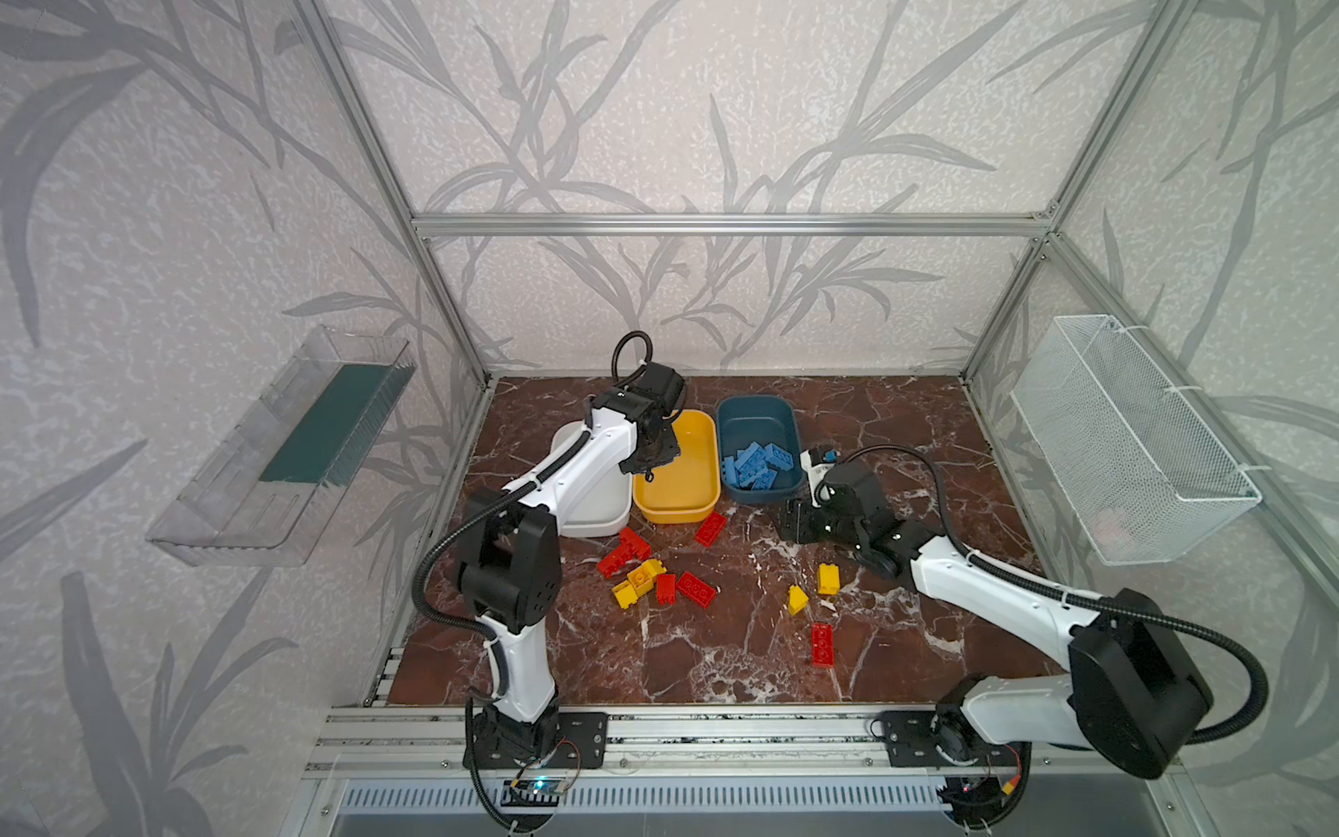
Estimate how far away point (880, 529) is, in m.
0.666
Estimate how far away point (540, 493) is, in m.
0.520
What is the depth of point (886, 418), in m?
1.149
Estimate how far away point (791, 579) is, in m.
0.913
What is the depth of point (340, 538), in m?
0.809
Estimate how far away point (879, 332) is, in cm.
119.3
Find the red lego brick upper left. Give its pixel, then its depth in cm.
(632, 547), 91.9 cm
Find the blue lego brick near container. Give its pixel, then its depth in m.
(773, 453), 1.016 m
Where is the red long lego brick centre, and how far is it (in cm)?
(690, 584), 88.9 cm
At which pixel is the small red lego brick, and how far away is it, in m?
(667, 587), 0.876 m
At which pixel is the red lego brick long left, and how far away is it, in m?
(611, 563), 0.903 m
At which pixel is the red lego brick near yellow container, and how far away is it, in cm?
(715, 522), 96.1 cm
